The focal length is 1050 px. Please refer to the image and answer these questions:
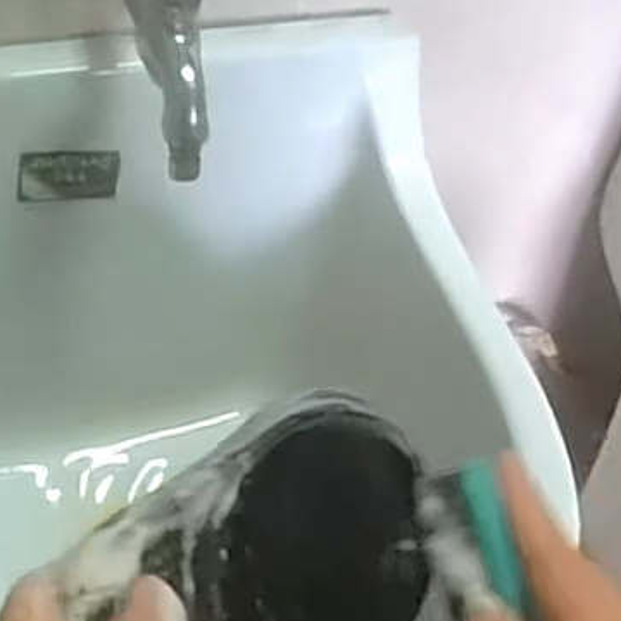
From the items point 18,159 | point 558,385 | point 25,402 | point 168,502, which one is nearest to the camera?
point 168,502

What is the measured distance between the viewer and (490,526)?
38.9 centimetres

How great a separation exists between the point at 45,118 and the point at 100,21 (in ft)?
0.213

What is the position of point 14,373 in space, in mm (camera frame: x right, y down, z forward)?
(-191, 41, 669)

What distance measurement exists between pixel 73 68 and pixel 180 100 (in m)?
0.129

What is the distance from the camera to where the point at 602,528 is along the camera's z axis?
103.4 cm

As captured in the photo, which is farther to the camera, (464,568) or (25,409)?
(25,409)

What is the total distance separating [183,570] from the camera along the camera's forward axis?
38.9 cm

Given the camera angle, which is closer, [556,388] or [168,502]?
[168,502]

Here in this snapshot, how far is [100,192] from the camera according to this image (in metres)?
0.636

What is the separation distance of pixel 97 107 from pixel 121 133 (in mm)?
23

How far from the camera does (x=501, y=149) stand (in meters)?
0.932

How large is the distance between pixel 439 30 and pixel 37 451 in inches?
19.05

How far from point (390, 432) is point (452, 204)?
1.767 feet

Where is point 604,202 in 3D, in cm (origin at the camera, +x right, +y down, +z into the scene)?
(24.5, -9.2, 92.3)

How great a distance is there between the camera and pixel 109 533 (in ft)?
1.168

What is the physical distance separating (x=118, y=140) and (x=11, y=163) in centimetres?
6.6

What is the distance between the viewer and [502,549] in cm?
38.7

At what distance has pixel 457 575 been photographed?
0.388 metres

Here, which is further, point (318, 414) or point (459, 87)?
point (459, 87)

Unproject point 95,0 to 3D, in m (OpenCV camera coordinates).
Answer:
(-0.123, -0.179, 0.589)

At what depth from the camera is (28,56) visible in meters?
0.584

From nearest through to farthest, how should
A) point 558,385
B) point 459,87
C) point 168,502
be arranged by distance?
1. point 168,502
2. point 459,87
3. point 558,385
